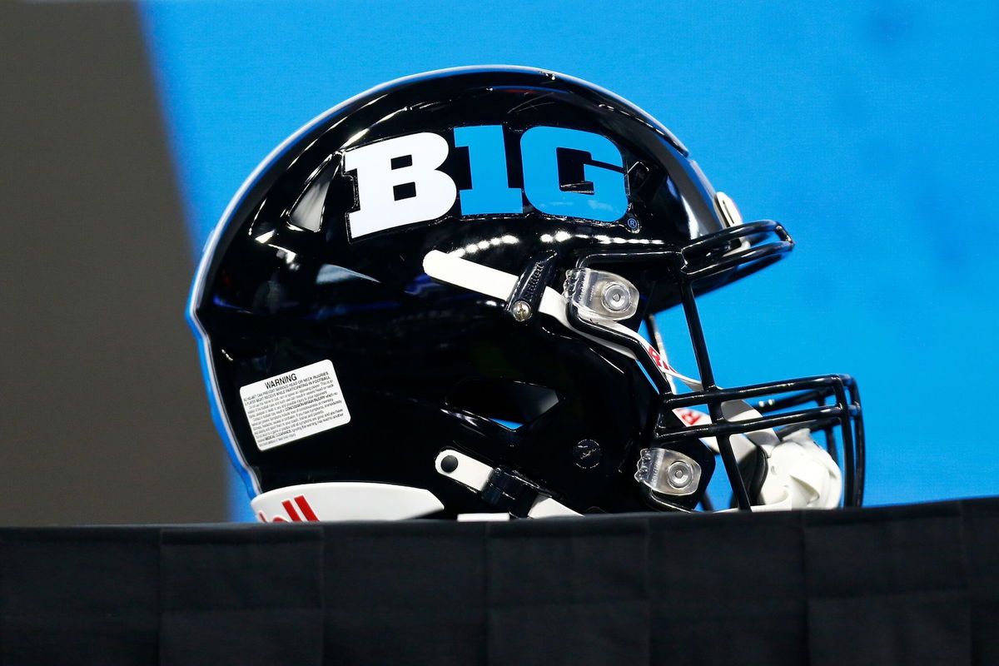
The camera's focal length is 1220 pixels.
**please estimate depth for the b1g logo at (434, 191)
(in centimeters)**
60.8 centimeters.

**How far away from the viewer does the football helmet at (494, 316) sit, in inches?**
23.7 inches.

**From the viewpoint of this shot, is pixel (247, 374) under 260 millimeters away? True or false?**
False.

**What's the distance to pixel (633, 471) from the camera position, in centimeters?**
62.4 centimeters.

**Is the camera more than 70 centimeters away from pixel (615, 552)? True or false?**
False.

